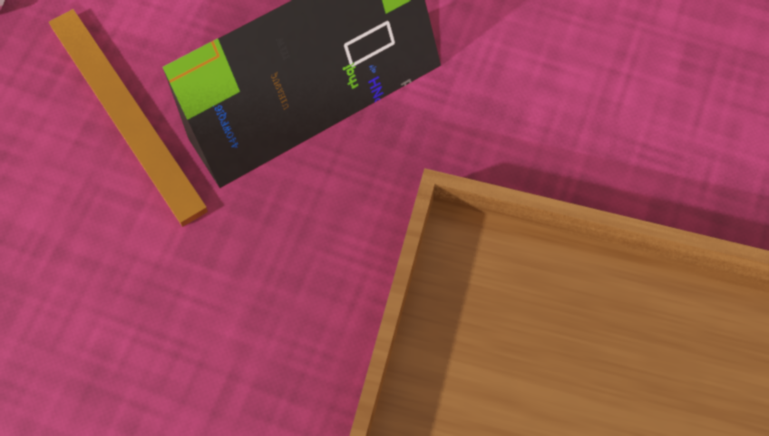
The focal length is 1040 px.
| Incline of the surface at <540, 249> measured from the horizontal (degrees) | 0 |
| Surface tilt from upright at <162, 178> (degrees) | 90 |
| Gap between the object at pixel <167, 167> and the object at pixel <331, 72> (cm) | 1.0 |
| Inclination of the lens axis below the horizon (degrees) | 66 |
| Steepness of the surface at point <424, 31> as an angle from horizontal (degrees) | 64 |
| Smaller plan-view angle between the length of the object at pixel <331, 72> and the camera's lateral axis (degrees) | 33 |
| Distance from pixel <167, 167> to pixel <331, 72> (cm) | 8.6 |
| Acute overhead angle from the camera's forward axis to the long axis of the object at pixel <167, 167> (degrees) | 35 |
